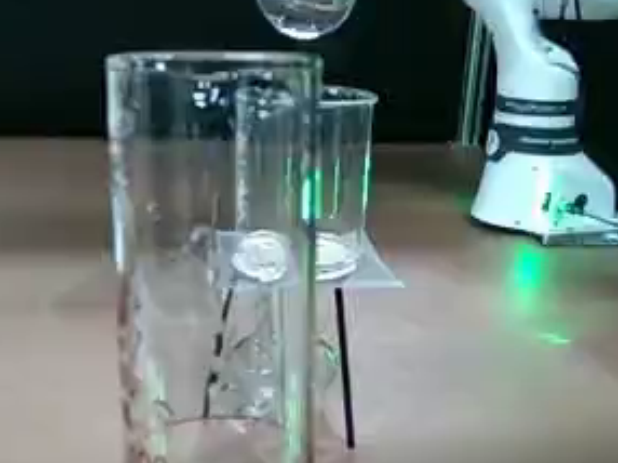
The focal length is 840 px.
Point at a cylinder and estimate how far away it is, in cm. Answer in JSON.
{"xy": [212, 150], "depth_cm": 11.2}
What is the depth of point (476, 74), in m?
1.766
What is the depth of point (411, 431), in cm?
64.0
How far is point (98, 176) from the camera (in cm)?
140.8
